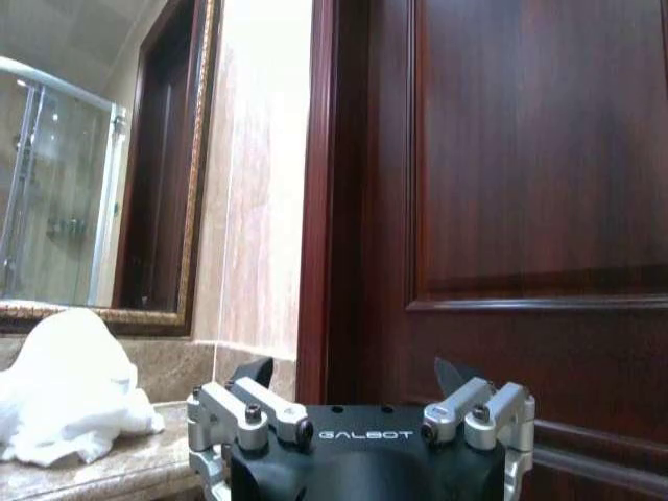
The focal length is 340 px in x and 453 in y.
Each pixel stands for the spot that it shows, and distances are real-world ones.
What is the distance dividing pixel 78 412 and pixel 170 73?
168.8 cm

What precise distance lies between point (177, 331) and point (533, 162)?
847 millimetres

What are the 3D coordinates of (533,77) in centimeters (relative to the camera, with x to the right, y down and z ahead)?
(31.7, -22.3, 56.5)

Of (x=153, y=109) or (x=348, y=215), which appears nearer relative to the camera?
(x=348, y=215)

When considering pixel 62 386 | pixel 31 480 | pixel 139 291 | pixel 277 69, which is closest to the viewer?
pixel 31 480

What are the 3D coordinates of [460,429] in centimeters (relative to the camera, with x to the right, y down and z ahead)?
(4.9, 5.3, 14.0)

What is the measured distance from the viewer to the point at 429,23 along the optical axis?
0.722m

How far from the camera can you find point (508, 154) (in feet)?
1.895

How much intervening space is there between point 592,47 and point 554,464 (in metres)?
0.459

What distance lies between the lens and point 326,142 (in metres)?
0.735

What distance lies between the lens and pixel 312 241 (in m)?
0.718

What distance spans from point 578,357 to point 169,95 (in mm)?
1972

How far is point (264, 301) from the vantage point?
32.78 inches

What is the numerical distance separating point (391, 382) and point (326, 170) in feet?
1.151

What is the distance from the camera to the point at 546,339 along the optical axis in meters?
0.504

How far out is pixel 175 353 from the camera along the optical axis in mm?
868

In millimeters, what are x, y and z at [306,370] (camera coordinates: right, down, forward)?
(-70, 167, 680)

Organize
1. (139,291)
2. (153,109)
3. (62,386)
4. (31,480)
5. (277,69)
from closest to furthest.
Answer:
(31,480) < (62,386) < (277,69) < (139,291) < (153,109)

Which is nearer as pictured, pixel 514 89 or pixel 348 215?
pixel 514 89

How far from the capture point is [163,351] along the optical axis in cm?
84.5

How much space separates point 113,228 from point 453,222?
1.907m

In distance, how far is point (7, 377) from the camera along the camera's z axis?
1.647ft
